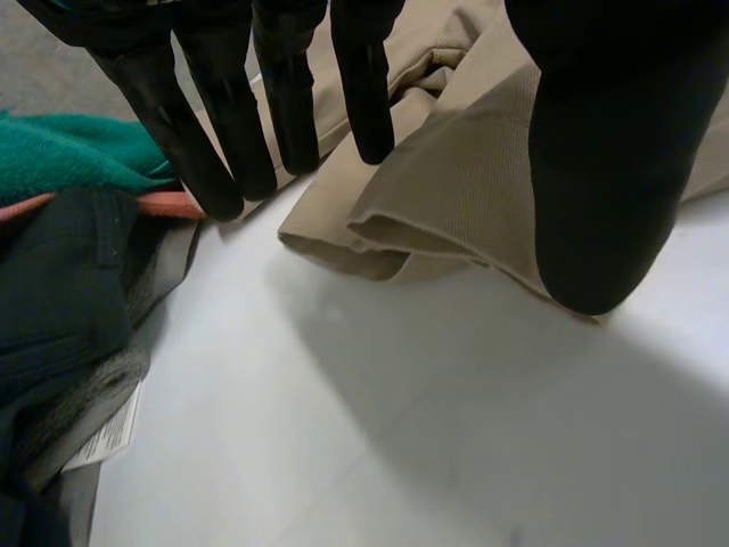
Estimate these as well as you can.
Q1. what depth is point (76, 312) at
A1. ~237 mm

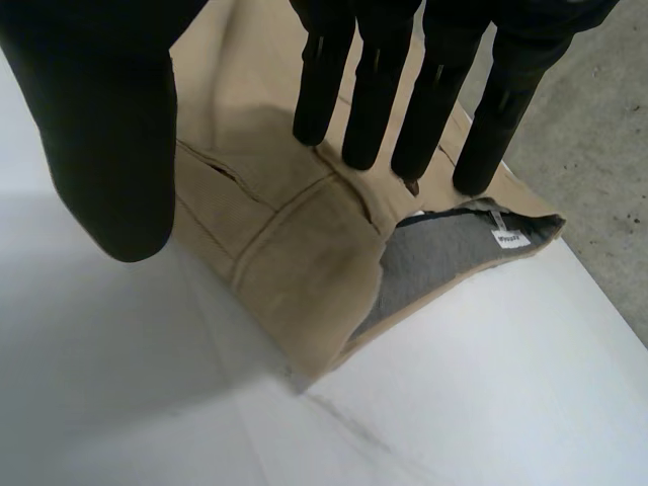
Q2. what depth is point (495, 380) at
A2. ~264 mm

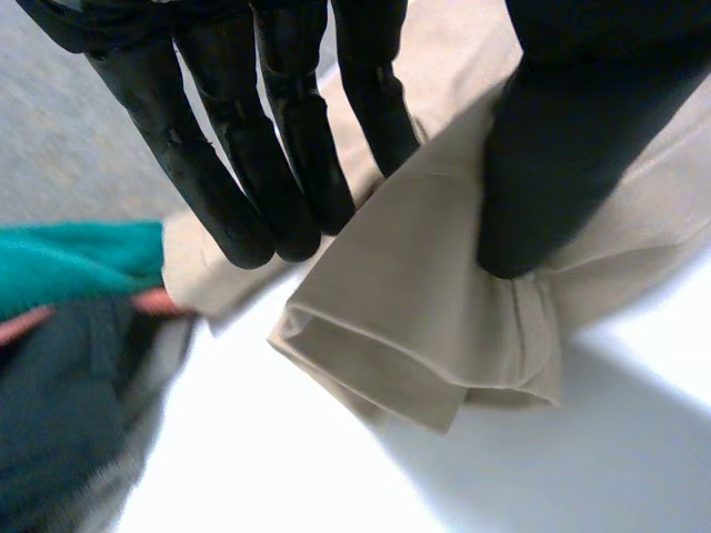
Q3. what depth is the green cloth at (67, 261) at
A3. ~284 mm

